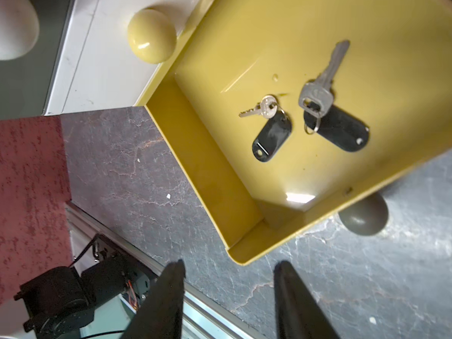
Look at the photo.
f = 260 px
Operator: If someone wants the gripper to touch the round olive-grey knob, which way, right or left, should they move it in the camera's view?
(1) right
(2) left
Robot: 1
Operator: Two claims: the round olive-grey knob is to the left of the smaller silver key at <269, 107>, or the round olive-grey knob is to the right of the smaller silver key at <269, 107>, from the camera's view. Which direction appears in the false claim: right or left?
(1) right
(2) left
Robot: 2
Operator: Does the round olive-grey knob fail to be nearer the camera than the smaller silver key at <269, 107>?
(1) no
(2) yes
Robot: 1
